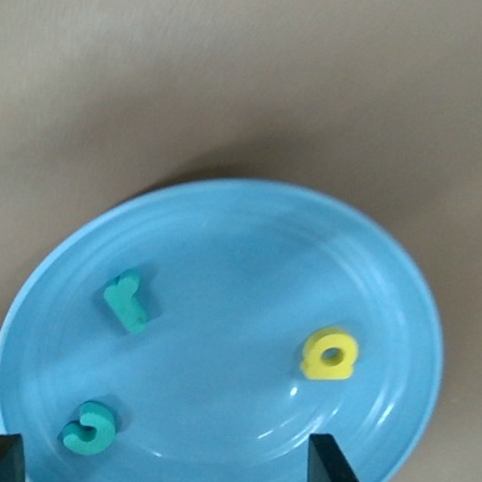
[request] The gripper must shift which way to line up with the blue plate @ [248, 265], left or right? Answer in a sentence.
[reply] To grasp the blue plate, the jaws have to slide right.
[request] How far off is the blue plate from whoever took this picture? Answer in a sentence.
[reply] The blue plate is at a depth of 21.3 centimetres.
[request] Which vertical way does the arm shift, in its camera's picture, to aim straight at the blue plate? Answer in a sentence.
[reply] Judging by the wrist camera, the tool tip reaches alignment with the blue plate by moving up.
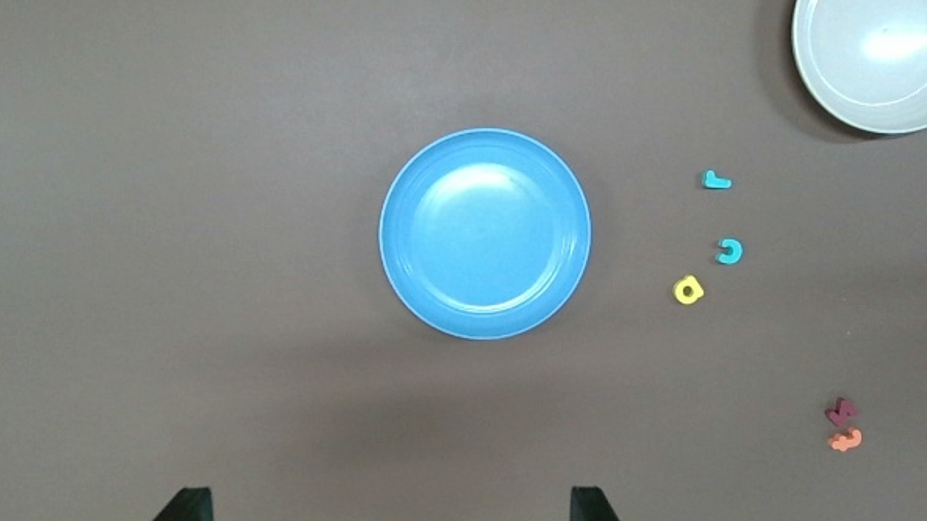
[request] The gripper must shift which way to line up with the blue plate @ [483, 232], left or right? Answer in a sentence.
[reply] To grasp the blue plate, the jaws have to slide right.
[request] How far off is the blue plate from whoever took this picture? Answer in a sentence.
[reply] The blue plate is at a depth of 58.5 centimetres.
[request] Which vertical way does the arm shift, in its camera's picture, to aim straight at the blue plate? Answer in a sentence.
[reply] Judging by the wrist camera, the tool tip reaches alignment with the blue plate by moving up.
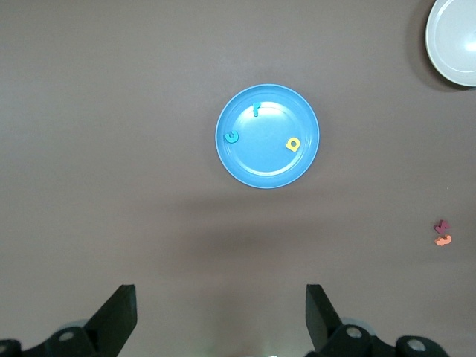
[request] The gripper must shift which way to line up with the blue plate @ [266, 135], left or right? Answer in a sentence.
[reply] To grasp the blue plate, the jaws have to slide right.
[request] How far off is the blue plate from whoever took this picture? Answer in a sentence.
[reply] The blue plate is at a depth of 56.7 centimetres.
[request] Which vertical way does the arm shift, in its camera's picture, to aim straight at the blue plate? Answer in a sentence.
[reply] Judging by the wrist camera, the tool tip reaches alignment with the blue plate by moving up.
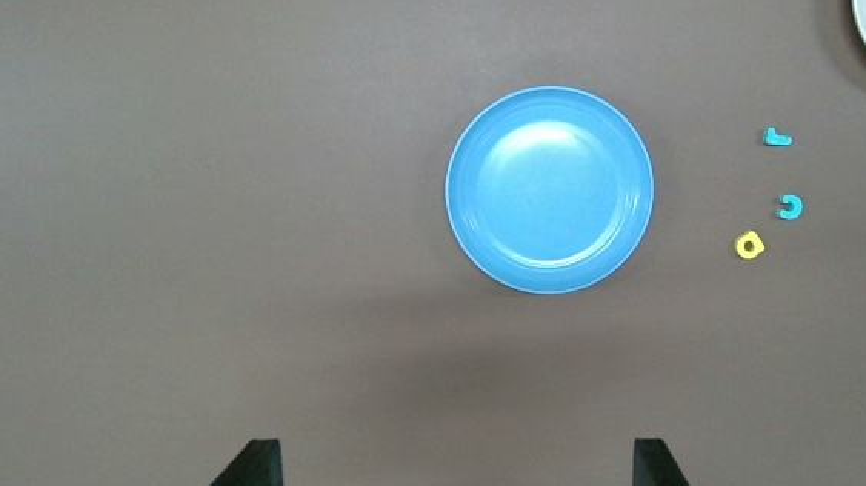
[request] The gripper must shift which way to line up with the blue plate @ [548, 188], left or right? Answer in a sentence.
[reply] To grasp the blue plate, the jaws have to slide right.
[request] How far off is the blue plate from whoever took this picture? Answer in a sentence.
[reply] The blue plate is at a depth of 58.5 centimetres.
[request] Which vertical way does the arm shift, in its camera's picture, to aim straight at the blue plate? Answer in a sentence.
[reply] Judging by the wrist camera, the tool tip reaches alignment with the blue plate by moving up.
